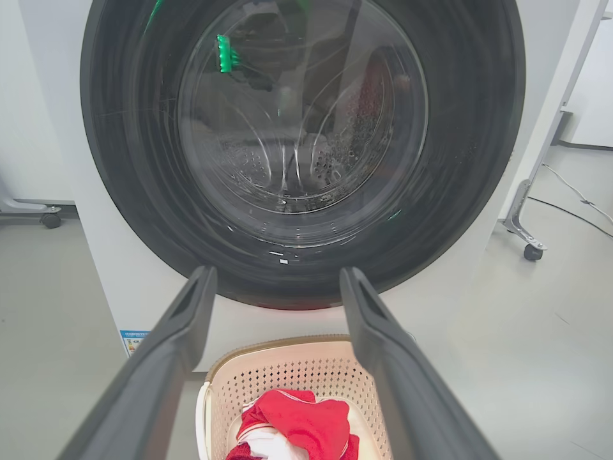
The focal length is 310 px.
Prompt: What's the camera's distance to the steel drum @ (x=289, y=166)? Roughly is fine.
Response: Roughly 0.43 m from the viewpoint.

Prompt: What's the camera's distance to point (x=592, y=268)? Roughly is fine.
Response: Roughly 1.09 m from the viewpoint.

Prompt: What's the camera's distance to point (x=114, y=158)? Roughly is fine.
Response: Roughly 0.33 m from the viewpoint.

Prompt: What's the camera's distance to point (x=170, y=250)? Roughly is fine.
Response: Roughly 0.39 m from the viewpoint.

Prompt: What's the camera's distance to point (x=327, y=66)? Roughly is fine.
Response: Roughly 0.36 m from the viewpoint.

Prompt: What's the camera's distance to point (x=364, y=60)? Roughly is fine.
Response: Roughly 0.36 m from the viewpoint.

